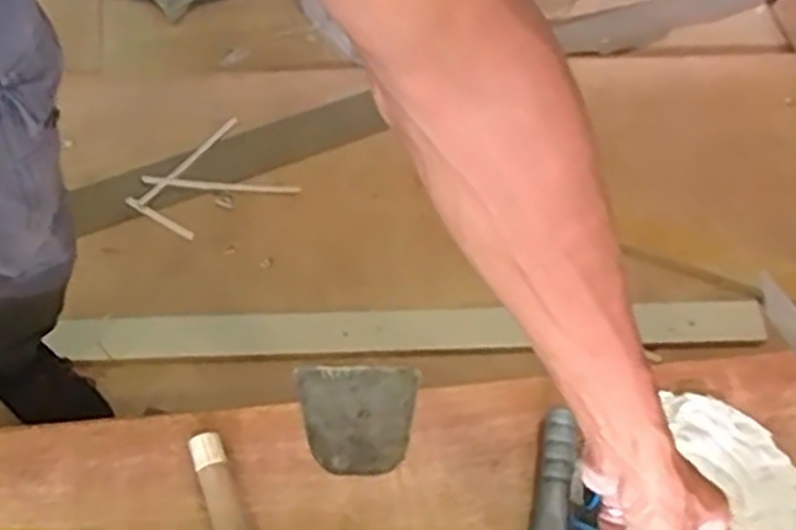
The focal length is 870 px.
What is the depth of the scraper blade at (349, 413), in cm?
74.0
